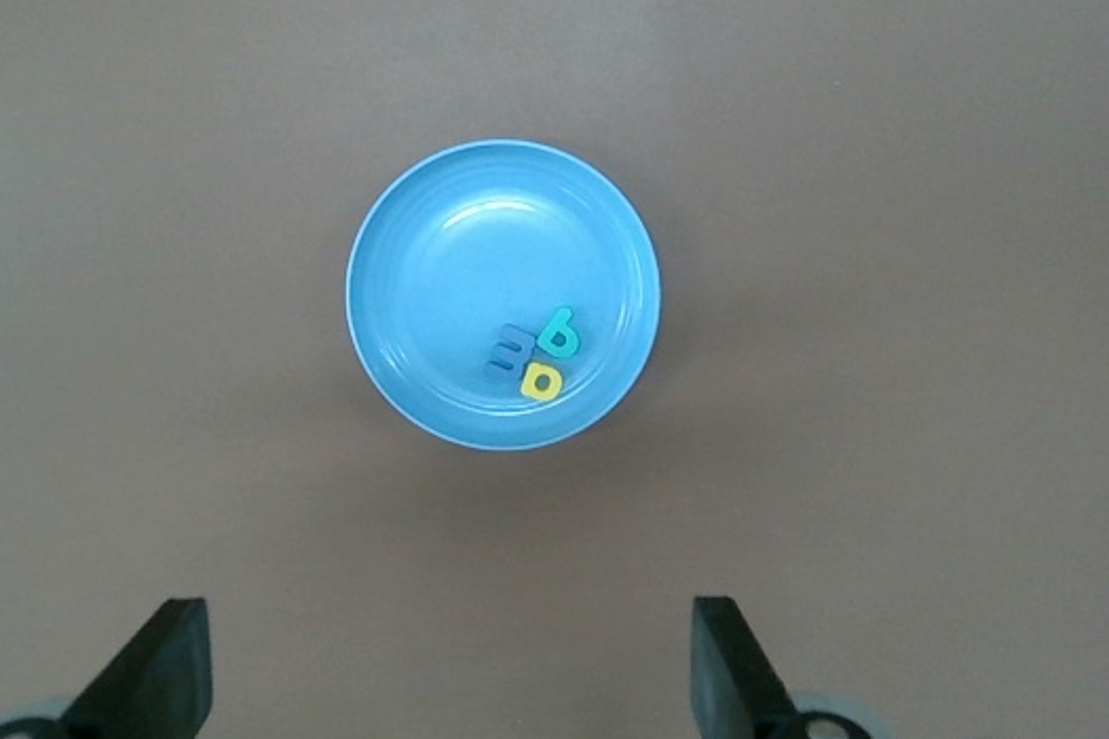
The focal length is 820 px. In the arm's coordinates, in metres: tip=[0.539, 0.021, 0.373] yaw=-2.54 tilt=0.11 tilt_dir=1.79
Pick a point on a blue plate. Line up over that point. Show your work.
Blue plate: at (501, 267)
Where the gripper would land: (513, 293)
Error right in the image ≈ -0.007 m
Error up in the image ≈ 0.017 m
Image right, in the arm's axes = (cos(yaw), sin(yaw)) = (cos(-2.54), sin(-2.54)) = (-0.824, -0.566)
Image up, in the arm's axes = (-sin(yaw), cos(yaw)) = (0.566, -0.824)
Move = error right × image right + error up × image up = -0.007 × (-0.824, -0.566) + 0.017 × (0.566, -0.824) = (0.015, -0.010) m
New position = tip + move = (0.539, 0.021) + (0.015, -0.010) = (0.554, 0.011) m
Length of the move = √(0.015² + (-0.010)²) = 0.018 m
Lined up already (within 0.02 m)? 0.018 < 0.02, so yes
